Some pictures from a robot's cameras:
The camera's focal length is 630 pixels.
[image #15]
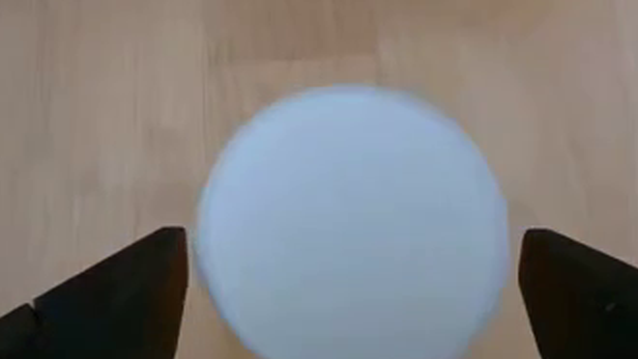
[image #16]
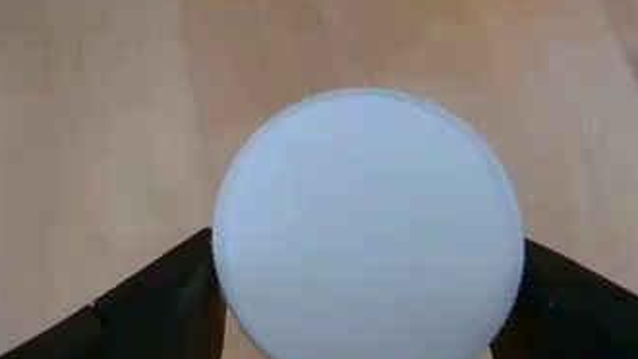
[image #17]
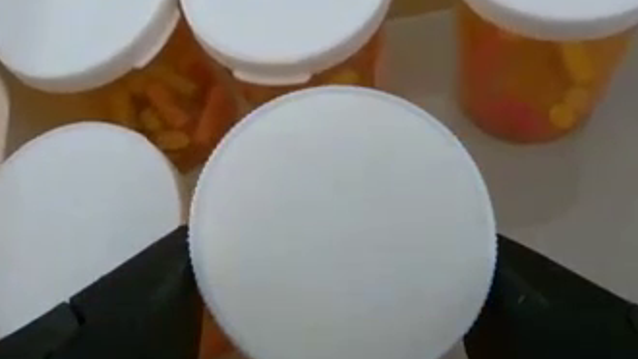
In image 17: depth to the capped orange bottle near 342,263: 9.6 centimeters
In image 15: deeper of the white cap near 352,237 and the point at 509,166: the point at 509,166
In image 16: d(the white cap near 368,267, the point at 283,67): 12.6 centimeters
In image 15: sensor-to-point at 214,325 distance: 14.9 centimeters
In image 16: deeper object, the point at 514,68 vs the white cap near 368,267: the point at 514,68
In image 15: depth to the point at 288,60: 17.1 centimeters
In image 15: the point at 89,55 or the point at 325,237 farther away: the point at 89,55
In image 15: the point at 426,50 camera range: 17.4 centimeters
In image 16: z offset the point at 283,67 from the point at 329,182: 11.0 centimeters
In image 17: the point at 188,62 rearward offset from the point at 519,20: 3.4 centimeters
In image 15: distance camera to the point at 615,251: 16.1 centimeters
